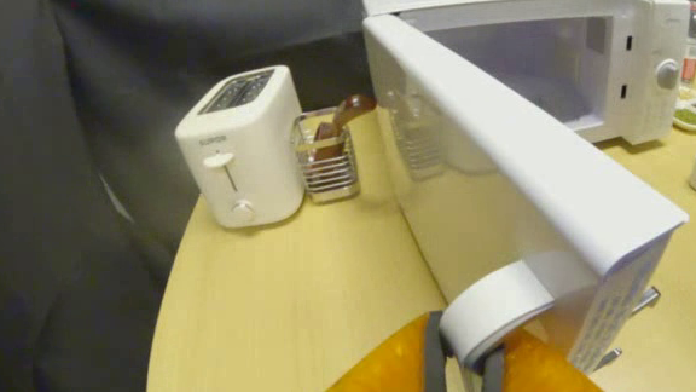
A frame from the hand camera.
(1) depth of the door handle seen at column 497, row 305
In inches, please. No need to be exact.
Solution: Approximately 4 in.
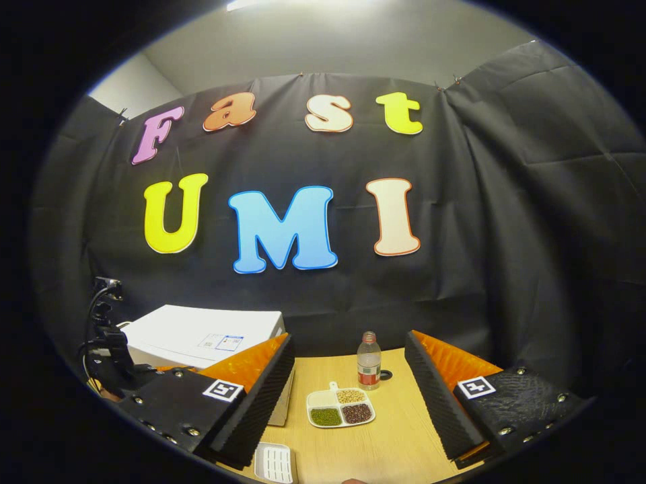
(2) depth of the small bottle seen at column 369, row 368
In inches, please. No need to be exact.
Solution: Approximately 17 in.
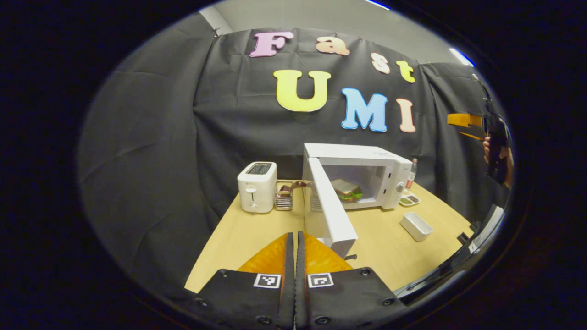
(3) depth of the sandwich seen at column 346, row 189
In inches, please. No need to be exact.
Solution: Approximately 25 in.
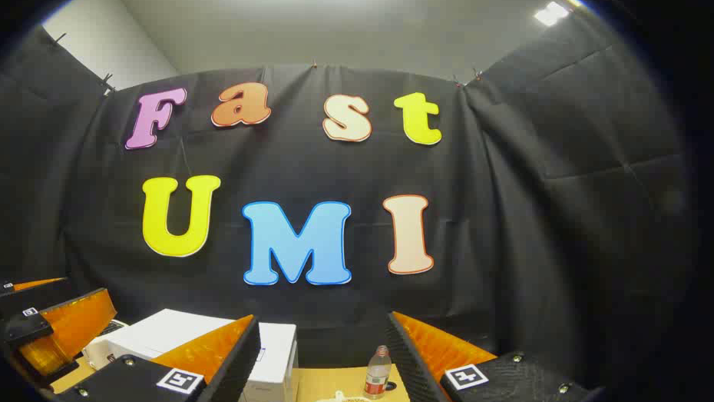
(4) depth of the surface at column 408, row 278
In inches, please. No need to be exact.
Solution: Approximately 31 in.
